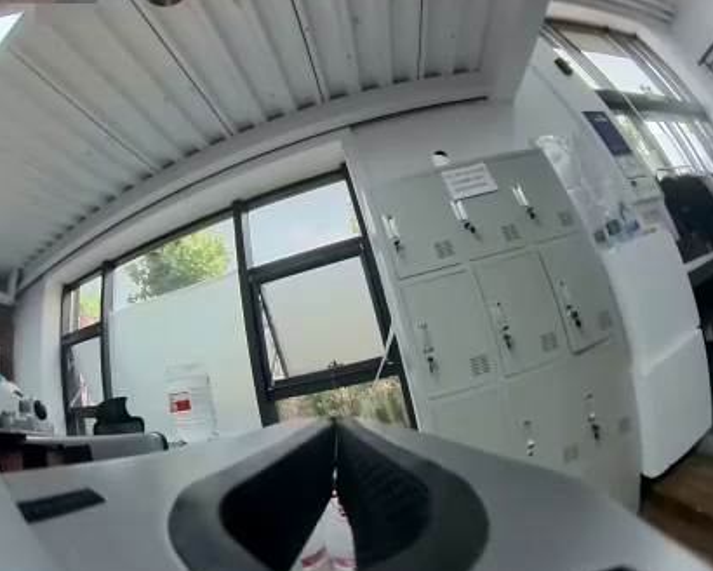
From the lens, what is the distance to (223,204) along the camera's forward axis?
1990 millimetres

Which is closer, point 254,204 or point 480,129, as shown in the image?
point 480,129

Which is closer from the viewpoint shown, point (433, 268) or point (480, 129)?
point (433, 268)

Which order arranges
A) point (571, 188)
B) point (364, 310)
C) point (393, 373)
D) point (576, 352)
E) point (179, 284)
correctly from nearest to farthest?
point (576, 352) → point (571, 188) → point (393, 373) → point (364, 310) → point (179, 284)

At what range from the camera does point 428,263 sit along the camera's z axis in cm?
98.1

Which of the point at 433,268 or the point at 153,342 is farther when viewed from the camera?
the point at 153,342

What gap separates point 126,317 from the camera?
196.9 centimetres

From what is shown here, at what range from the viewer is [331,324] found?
5.764 feet

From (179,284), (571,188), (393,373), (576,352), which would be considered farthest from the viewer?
(179,284)

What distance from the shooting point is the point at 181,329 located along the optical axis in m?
1.850

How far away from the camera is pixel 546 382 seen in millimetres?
822

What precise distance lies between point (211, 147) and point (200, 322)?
4.530ft

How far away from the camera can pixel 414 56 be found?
147.3 cm

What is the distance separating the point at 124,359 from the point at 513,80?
12.949ft

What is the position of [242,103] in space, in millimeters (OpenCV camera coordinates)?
(-757, -1253, 1489)

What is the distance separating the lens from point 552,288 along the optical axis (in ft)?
2.948

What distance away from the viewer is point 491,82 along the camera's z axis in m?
1.550

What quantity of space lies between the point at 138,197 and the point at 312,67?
5.616 ft

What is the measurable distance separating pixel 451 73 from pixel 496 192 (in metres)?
1.350

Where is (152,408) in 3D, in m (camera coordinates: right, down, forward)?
(-1.719, 1.047, 1.725)

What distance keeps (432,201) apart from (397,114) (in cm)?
113.7

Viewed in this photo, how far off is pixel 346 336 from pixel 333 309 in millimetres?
213

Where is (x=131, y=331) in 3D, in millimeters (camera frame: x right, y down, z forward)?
(-2085, 426, 1926)
